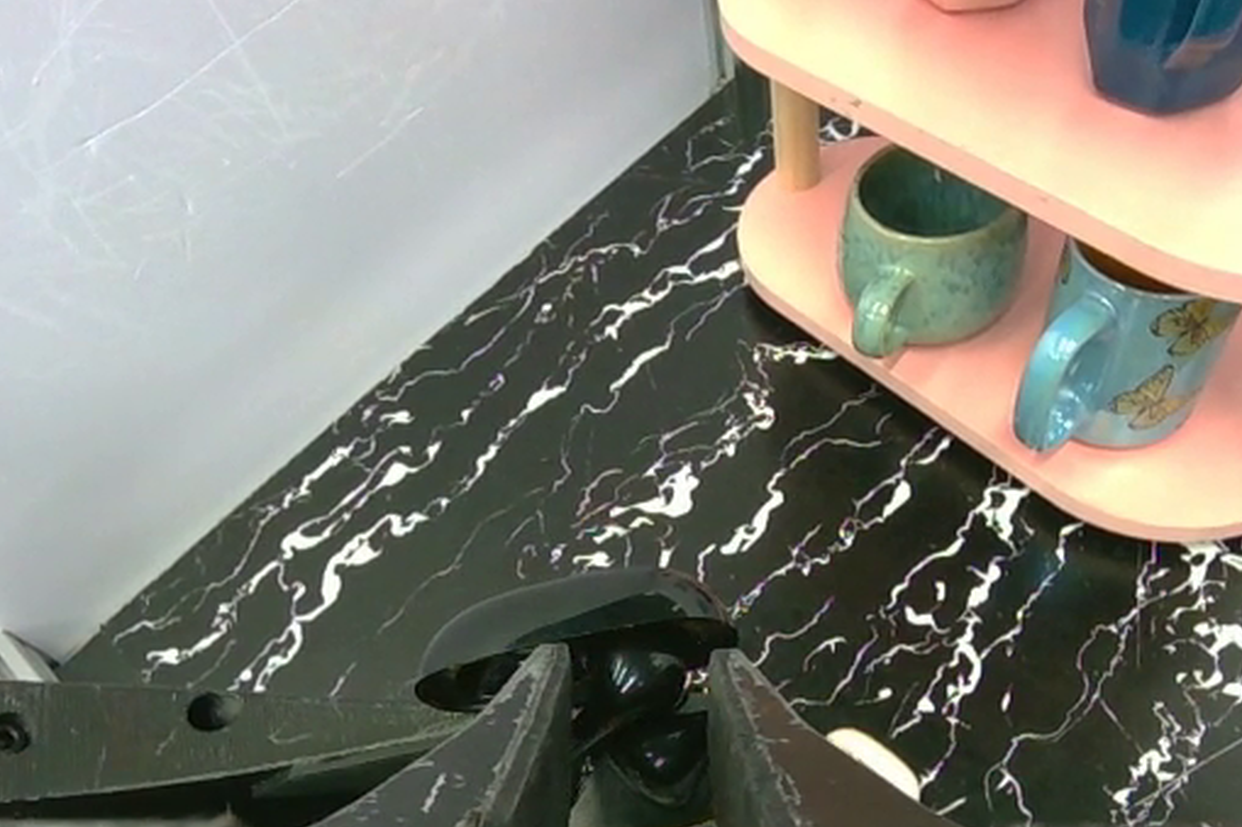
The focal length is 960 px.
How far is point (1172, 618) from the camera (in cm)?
48.6
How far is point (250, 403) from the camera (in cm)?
65.3
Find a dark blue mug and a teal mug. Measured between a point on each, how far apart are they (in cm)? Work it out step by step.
Dark blue mug: pixel (1179, 23), depth ≈ 35.4 cm
Teal mug: pixel (928, 242), depth ≈ 49.6 cm
Offset in the image plane ≈ 6.6 cm
Depth offset = 49.6 - 35.4 = 14.2 cm
Total distance = √(offset in the image plane² + depth offset²) = √(6.6² + 14.2²) = 15.7 cm
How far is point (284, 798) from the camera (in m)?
0.181
